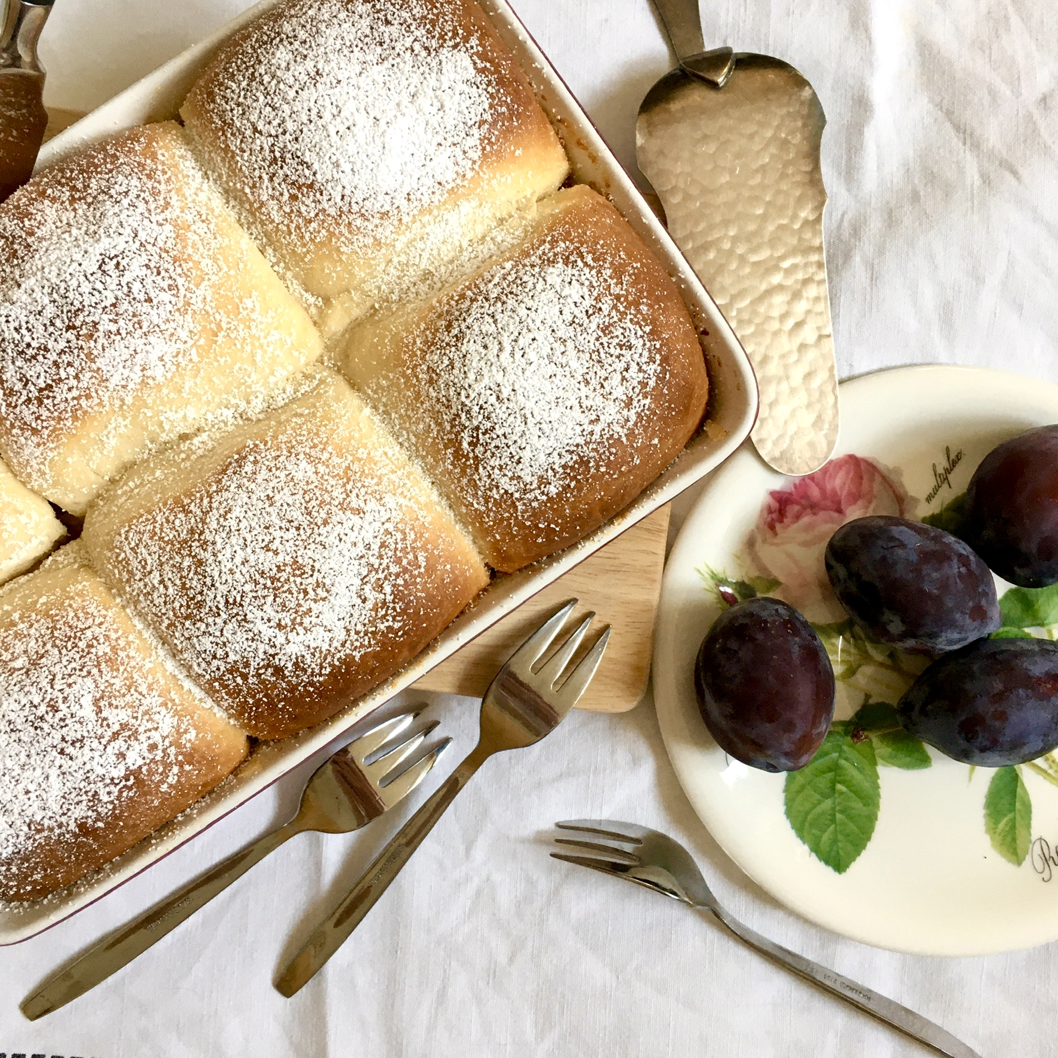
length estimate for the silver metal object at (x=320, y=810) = 15 centimetres
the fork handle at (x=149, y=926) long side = 10 centimetres
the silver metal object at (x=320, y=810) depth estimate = 37 centimetres
